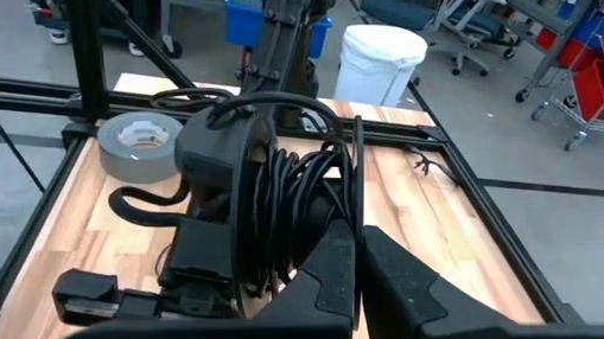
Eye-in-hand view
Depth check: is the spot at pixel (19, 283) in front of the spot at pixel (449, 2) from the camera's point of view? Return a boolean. True
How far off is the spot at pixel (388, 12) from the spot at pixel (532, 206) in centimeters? 160 cm.
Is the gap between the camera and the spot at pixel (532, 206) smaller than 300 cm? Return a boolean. True
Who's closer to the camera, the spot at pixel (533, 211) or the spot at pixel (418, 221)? The spot at pixel (418, 221).
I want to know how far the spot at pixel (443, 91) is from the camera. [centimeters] 314 cm.
